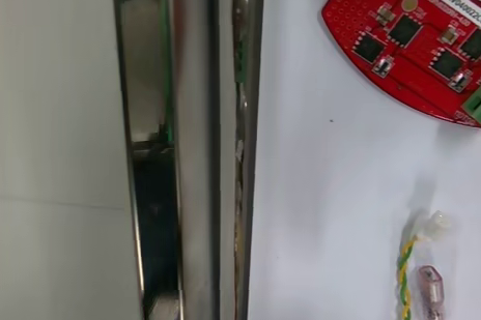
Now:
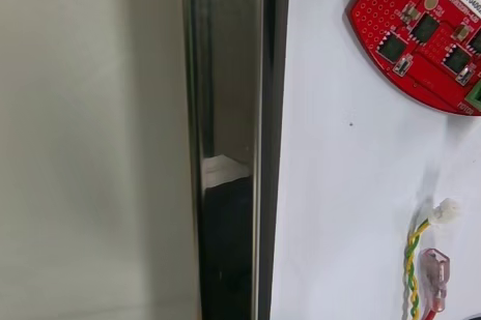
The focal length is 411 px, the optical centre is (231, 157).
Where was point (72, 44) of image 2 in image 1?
out of view
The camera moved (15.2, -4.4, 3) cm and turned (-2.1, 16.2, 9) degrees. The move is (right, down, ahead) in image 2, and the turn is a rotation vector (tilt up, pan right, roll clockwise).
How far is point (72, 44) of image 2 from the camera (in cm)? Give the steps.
In image 1: out of view, so can't triangulate
Depth ≈ 12.0 cm
